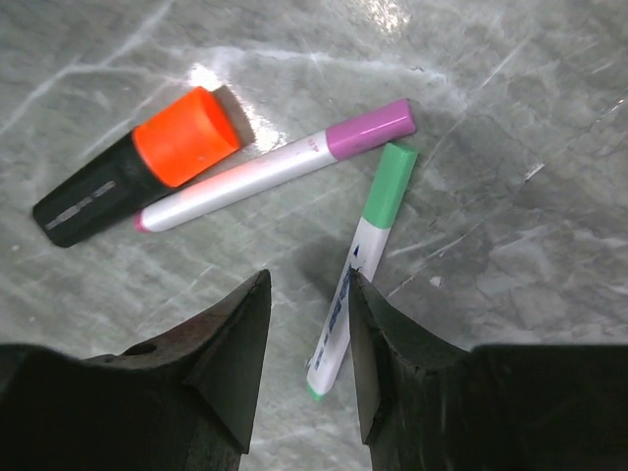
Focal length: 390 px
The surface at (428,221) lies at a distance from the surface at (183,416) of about 11.7 cm.
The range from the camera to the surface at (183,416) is 6.1 cm.
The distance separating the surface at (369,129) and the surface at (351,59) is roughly 2.6 cm.
